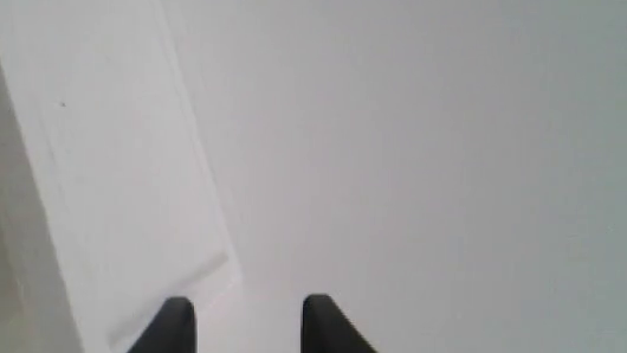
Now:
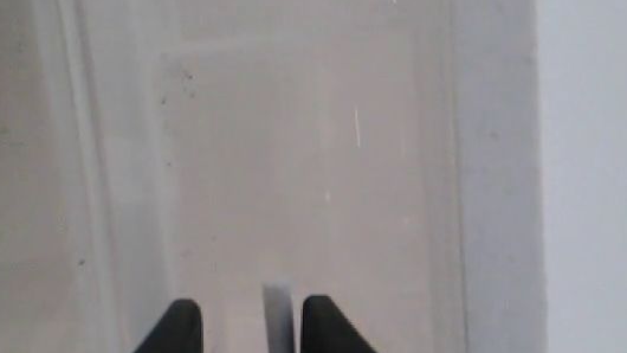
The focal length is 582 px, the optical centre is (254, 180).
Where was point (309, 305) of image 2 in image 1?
on the gripper
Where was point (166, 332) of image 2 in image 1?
on the gripper
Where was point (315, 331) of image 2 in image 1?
on the gripper
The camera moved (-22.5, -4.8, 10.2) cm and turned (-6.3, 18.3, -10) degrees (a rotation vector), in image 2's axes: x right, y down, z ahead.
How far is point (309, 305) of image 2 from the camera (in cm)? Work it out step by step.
Match in image 1: it moves with the camera, so can't triangulate
Depth ≈ 11.4 cm
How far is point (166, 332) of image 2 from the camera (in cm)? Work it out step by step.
Match in image 1: it moves with the camera, so can't triangulate
Depth ≈ 10.0 cm
